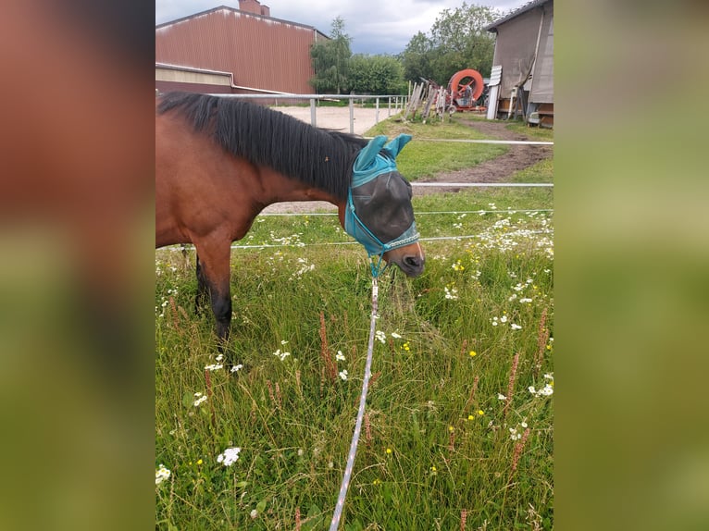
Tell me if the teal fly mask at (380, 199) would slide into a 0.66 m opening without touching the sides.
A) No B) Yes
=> B) Yes
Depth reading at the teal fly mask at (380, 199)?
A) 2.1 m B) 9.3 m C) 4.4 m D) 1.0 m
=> A) 2.1 m
